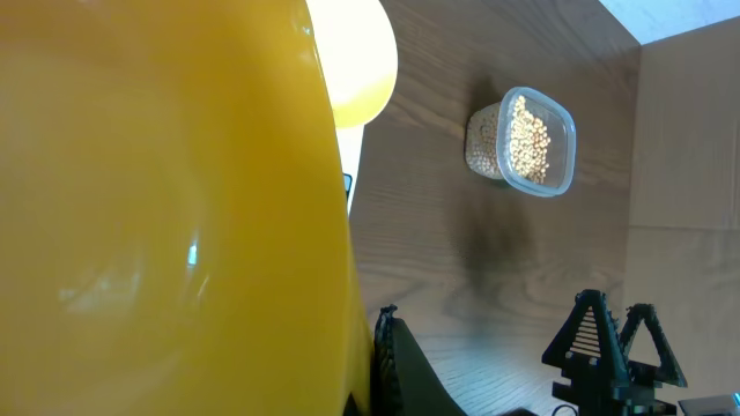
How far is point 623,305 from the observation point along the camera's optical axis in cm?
79.9

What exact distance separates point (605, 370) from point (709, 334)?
58.4 centimetres

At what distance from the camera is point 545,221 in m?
0.601

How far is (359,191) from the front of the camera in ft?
1.248

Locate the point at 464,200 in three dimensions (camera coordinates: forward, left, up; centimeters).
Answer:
(47.8, -11.6, 1.1)

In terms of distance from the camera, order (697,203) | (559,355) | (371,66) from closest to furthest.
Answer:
(371,66) → (559,355) → (697,203)

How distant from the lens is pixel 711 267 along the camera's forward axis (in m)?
0.692

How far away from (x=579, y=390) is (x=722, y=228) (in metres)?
0.615

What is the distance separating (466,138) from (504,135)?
0.072 metres

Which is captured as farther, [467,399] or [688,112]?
[688,112]

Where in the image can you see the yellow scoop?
[162,208]

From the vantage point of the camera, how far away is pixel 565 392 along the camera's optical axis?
32.7cm

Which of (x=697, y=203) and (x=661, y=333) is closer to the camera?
(x=661, y=333)

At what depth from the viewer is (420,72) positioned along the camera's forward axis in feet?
1.394

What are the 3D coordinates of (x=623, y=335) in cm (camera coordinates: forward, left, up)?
(38.7, -26.1, -13.2)

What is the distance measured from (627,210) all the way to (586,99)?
28.9 centimetres

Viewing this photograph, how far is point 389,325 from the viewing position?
0.086m

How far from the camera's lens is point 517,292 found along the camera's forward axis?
559 millimetres
